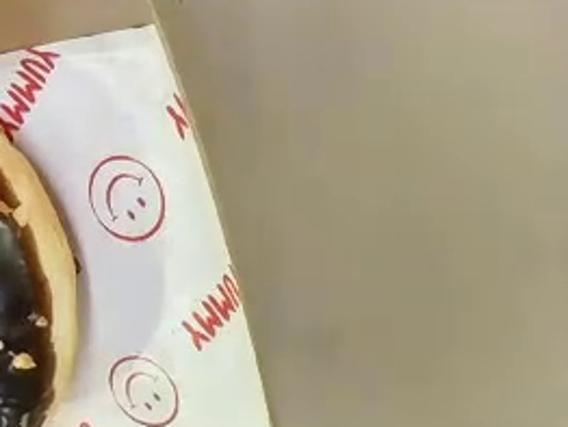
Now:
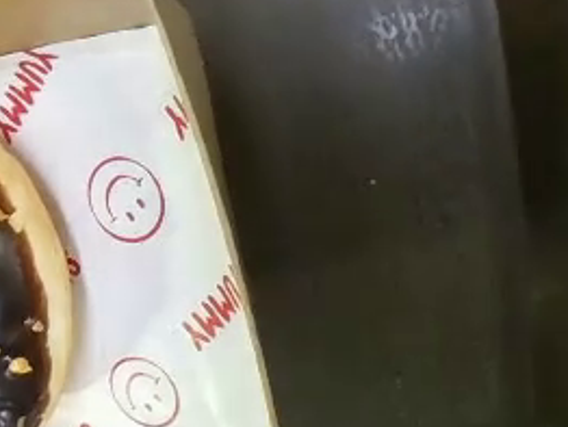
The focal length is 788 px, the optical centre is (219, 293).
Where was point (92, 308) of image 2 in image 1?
moved
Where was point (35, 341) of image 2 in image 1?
moved
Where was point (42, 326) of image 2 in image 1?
moved
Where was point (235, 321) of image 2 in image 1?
moved
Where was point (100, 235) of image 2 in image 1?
moved
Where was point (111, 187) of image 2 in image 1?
moved
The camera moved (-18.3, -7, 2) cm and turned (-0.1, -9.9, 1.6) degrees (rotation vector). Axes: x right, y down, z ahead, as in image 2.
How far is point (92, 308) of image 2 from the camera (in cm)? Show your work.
Match in image 1: it moved, so can't triangulate
Depth ≈ 16.1 cm
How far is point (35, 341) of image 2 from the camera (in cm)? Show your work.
Match in image 1: it moved, so can't triangulate
Depth ≈ 14.3 cm
